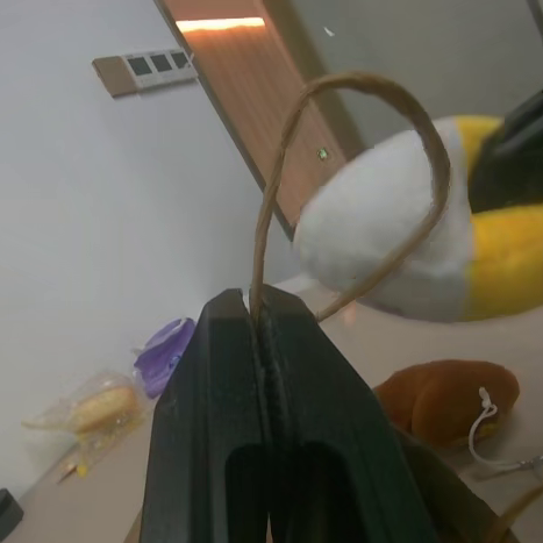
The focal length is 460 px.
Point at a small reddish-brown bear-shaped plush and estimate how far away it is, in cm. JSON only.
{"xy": [445, 397], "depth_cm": 28.5}
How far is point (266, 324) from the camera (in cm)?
7.7
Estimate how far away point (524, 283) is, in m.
0.14
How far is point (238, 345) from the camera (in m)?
0.07
